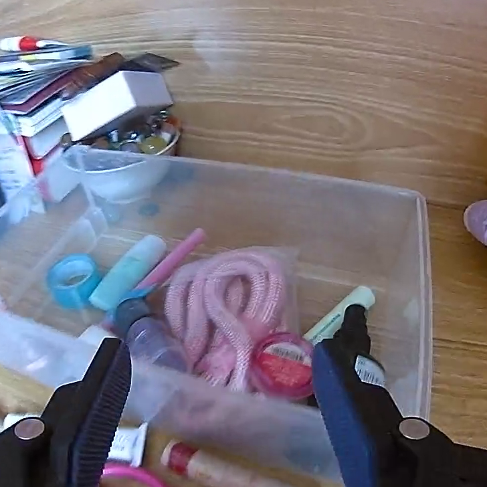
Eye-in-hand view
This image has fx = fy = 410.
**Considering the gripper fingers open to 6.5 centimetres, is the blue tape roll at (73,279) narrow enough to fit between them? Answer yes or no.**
yes

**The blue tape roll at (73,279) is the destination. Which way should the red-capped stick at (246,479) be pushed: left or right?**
left

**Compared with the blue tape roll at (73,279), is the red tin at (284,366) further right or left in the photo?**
right

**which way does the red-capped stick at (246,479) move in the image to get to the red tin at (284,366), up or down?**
up

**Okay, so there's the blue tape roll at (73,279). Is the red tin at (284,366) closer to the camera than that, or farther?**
closer

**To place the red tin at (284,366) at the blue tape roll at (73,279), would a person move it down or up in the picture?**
up

